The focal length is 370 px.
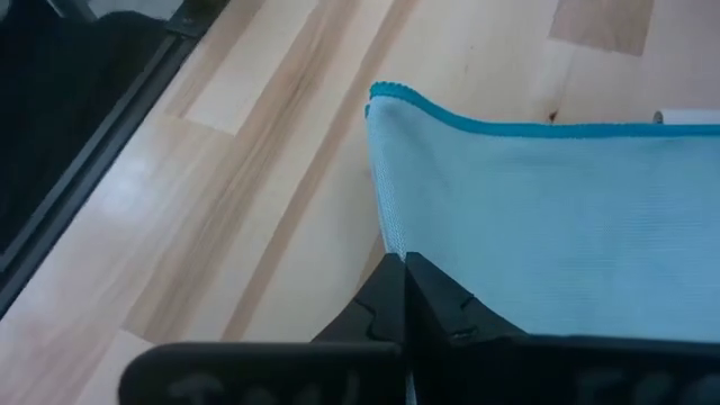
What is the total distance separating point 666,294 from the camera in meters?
0.138

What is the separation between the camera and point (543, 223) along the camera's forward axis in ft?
0.495

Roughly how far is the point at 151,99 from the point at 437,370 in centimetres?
20.4

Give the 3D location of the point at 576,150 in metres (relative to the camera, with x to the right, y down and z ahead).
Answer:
(0.096, -0.024, 0.163)

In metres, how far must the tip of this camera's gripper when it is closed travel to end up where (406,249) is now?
0.029

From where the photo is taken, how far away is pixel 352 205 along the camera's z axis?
16.5 cm

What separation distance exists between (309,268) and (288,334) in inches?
1.09

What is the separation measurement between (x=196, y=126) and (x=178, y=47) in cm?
6.0

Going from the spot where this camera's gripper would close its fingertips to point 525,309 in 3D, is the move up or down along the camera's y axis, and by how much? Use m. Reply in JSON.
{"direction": "down", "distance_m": 0.022}

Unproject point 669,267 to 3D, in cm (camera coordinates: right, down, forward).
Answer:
(12.0, 2.5, 14.2)

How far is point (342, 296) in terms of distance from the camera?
0.150m

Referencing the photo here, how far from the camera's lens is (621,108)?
0.566ft

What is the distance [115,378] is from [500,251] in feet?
0.533

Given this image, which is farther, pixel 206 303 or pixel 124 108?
pixel 124 108

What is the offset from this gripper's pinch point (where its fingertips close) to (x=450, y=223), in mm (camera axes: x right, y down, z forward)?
(26, -11, 42)

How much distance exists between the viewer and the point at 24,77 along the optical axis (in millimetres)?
214

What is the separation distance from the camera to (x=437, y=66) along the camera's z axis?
191 millimetres

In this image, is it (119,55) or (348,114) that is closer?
(348,114)

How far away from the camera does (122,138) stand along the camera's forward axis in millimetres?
190

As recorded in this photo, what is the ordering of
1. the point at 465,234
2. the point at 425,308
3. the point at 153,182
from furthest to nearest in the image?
1. the point at 153,182
2. the point at 465,234
3. the point at 425,308

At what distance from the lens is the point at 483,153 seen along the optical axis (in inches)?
6.42

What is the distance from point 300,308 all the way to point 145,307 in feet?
0.223

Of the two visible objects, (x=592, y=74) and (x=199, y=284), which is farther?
(x=592, y=74)

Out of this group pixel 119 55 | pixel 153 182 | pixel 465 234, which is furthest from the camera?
pixel 119 55

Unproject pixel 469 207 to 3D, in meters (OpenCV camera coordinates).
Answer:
(0.045, 0.001, 0.154)

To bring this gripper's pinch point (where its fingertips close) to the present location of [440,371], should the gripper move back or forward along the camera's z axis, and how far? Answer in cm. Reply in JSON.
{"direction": "back", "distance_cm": 4.3}
